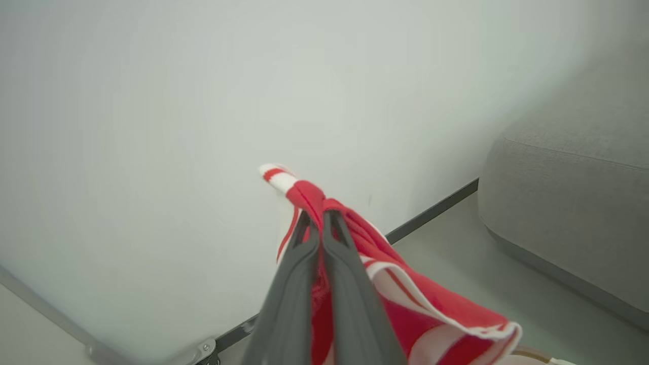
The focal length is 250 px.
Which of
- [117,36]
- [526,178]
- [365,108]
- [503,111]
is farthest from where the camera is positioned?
[503,111]

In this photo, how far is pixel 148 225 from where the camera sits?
0.505 meters

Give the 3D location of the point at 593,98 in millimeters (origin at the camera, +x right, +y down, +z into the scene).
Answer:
(511, -147, 446)

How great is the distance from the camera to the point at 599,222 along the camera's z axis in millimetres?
361

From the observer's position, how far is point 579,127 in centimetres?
39.9

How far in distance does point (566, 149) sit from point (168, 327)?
905 mm

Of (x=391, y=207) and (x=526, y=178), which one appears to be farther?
(x=391, y=207)

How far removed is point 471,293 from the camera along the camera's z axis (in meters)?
0.579

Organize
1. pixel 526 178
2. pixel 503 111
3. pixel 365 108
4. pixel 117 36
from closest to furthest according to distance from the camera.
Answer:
1. pixel 117 36
2. pixel 526 178
3. pixel 365 108
4. pixel 503 111

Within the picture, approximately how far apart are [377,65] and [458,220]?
53.8 centimetres

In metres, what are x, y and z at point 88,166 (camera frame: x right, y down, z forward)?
(-0.433, -0.015, 0.436)

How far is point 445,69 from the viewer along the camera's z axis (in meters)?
0.662

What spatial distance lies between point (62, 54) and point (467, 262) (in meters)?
0.949

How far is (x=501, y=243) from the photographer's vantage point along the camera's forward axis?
615 mm

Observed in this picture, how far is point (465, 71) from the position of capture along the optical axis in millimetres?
691

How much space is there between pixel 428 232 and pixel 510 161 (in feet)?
1.193

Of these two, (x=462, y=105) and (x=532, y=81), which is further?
(x=532, y=81)

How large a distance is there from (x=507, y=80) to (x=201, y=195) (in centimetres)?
94.2

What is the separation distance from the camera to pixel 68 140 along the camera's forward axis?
413mm

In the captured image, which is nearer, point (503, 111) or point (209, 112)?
point (209, 112)

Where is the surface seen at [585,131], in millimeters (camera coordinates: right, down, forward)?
(427, -71, 387)

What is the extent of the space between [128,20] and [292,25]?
28.2 cm

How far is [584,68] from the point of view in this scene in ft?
3.035
